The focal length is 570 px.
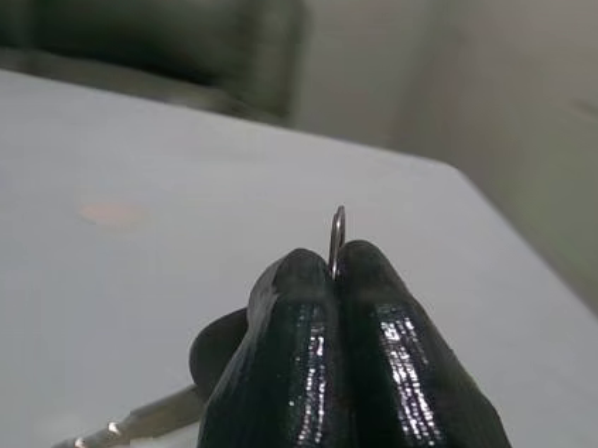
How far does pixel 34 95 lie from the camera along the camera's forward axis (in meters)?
0.75

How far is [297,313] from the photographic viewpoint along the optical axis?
0.227 feet

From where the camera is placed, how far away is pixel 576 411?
30.8cm

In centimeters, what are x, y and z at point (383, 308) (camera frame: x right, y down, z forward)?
(1.1, 1.1, 7.3)

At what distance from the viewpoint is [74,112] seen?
2.337 ft

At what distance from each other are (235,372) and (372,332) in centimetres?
1.7

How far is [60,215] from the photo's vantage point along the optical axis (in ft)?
1.24

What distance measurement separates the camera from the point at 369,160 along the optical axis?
0.73 metres

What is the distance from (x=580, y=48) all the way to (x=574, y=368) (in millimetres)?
749

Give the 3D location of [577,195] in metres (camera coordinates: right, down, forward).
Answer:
(0.412, -0.042, 0.874)

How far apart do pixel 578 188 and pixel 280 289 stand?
90.1cm

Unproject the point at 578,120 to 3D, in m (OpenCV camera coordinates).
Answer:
(0.429, -0.159, 0.907)

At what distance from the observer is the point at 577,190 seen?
0.88m

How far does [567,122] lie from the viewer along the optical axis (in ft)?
3.06

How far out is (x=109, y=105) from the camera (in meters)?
0.76

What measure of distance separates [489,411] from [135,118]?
728mm
